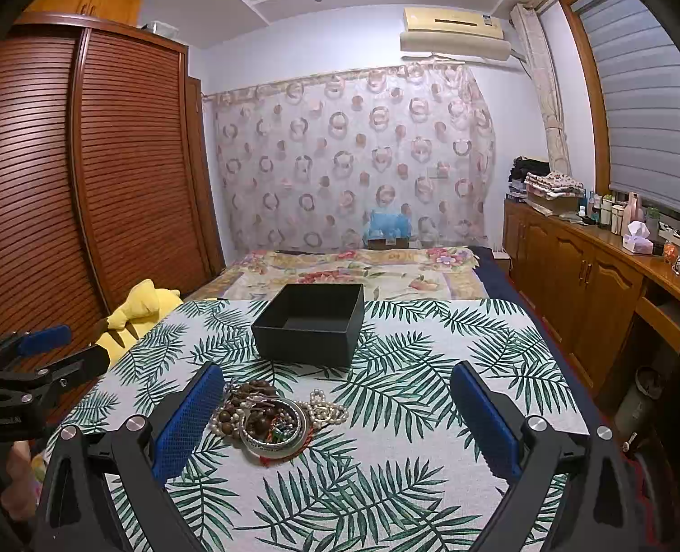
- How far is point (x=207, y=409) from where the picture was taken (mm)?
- Approximately 91 millimetres
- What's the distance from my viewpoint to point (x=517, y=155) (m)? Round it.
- Approximately 1.77 metres
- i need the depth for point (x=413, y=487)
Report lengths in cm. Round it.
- Approximately 18 centimetres
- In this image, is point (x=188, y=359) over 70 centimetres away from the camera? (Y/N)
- N
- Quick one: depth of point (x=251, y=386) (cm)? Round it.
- Approximately 30 centimetres
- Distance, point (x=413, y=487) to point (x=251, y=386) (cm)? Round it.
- Approximately 21 centimetres
